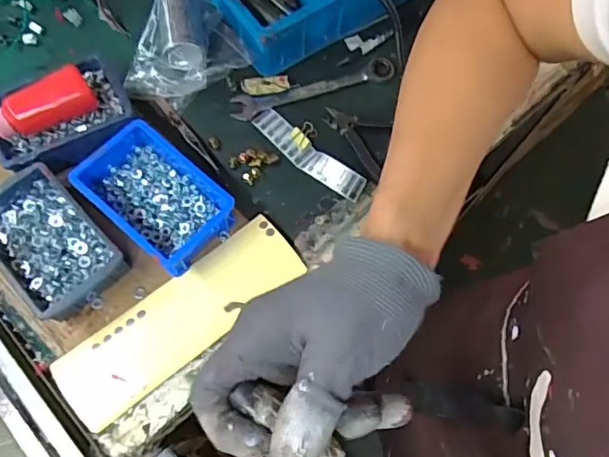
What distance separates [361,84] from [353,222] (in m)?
0.182

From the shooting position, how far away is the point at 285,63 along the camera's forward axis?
0.667m

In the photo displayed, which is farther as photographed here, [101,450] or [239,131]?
[239,131]

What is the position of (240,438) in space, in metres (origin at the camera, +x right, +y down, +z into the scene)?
(-0.027, 0.090, 0.230)

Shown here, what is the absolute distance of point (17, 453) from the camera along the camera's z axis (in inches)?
20.83

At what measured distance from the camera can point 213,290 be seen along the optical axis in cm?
56.6

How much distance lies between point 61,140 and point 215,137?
0.524 feet

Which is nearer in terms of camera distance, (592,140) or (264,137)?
(264,137)

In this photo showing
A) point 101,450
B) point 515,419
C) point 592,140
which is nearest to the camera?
point 515,419

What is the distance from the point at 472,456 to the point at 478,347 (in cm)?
7.9

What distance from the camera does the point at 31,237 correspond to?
1.822 ft

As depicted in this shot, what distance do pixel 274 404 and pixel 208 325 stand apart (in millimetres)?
332

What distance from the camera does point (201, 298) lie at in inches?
22.21

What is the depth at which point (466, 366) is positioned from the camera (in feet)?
1.304

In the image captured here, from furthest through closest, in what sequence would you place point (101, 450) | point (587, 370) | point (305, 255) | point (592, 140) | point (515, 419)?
point (592, 140) > point (305, 255) > point (101, 450) > point (515, 419) > point (587, 370)

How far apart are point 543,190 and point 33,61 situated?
1.285m

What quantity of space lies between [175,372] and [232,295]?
0.309 feet

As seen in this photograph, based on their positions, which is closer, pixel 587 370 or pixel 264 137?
pixel 587 370

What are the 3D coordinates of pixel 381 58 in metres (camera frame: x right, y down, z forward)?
(0.097, -0.214, 0.663)

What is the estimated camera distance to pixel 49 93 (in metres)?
0.563

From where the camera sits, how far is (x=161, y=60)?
635mm

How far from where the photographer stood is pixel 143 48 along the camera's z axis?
2.140 feet

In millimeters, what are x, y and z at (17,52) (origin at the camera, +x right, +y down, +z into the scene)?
(-343, -211, 665)
